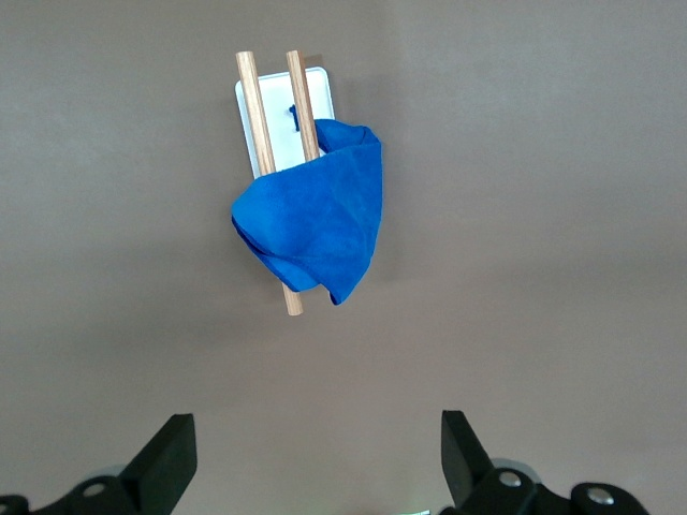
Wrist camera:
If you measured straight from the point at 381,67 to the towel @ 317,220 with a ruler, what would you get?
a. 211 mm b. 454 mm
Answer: a
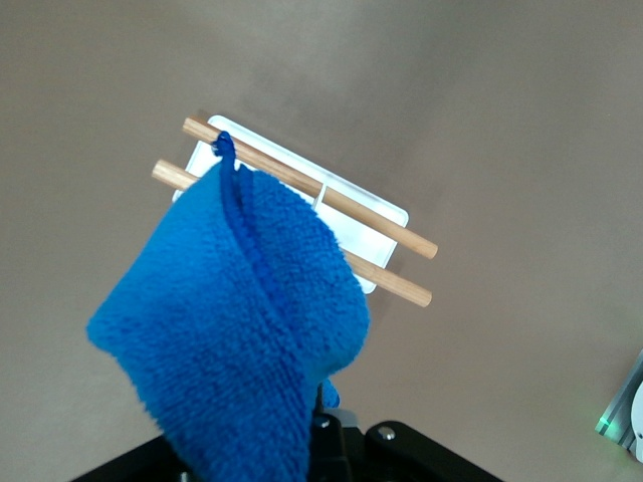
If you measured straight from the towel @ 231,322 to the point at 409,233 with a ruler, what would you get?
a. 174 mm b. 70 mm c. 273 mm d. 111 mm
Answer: c
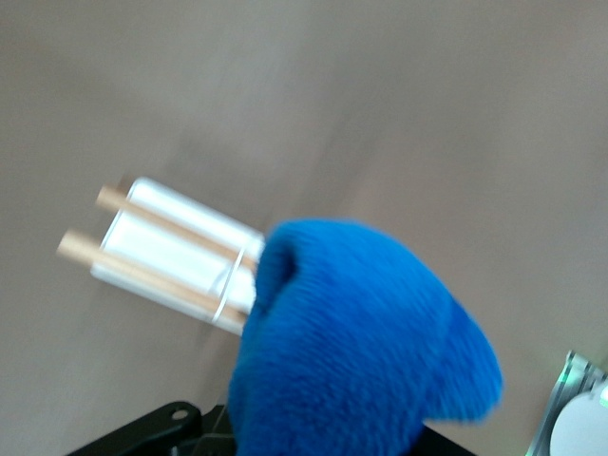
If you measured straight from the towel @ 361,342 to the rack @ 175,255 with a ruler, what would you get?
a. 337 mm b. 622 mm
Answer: a
